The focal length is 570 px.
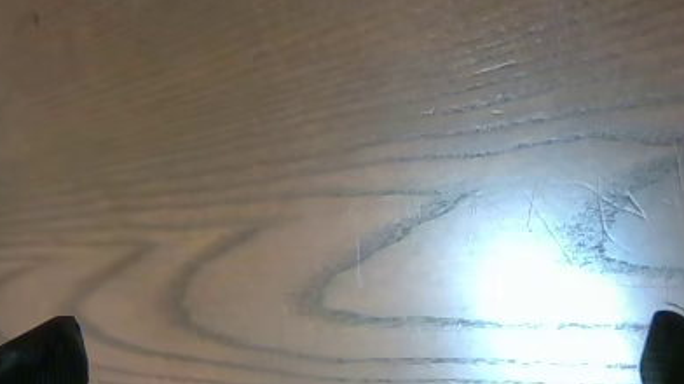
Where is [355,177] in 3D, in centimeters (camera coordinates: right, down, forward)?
(0.6, -0.7, 26.1)

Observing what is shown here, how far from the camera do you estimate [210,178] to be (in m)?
0.30

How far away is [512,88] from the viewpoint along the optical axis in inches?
8.56

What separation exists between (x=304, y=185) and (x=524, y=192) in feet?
0.34

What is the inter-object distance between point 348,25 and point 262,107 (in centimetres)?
6.0

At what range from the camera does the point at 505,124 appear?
22.3 centimetres

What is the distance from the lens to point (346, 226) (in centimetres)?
27.2

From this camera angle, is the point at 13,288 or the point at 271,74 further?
the point at 13,288

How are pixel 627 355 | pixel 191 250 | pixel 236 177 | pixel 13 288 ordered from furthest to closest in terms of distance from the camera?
pixel 13 288, pixel 191 250, pixel 236 177, pixel 627 355

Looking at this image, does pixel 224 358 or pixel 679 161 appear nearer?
pixel 679 161

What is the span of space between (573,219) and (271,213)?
14.4 centimetres

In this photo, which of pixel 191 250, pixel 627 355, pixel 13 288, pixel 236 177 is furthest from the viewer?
pixel 13 288

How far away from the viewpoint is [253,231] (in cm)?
29.8

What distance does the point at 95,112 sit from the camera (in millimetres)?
324

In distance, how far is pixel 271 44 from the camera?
25.9 centimetres

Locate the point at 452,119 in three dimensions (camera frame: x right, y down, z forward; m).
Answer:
(0.046, -0.030, 0.232)

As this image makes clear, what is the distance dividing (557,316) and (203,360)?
209 mm

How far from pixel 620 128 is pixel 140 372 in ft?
1.05

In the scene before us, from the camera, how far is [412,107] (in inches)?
9.37

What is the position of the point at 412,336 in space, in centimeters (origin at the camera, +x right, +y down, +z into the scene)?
(3.4, 6.8, 27.4)

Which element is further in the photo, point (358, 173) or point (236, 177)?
point (236, 177)

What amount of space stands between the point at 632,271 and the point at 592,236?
0.065 feet

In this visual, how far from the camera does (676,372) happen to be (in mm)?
87
